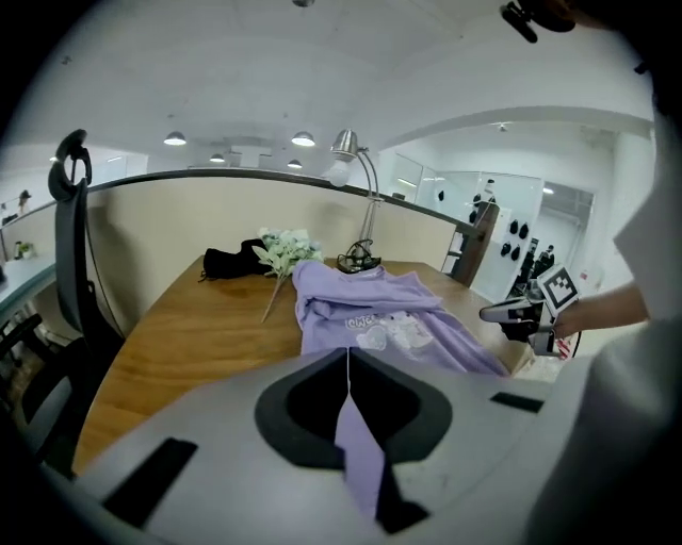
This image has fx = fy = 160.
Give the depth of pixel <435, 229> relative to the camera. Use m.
Its depth is about 0.769 m.
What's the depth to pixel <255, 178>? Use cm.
I'd estimate 42.2 cm.
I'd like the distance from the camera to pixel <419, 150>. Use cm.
Around 306.6 cm.
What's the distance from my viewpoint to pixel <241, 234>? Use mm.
Estimated at 469 mm.
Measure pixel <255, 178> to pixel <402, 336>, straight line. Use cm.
The distance is about 58.1 cm.
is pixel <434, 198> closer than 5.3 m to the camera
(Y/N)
Y
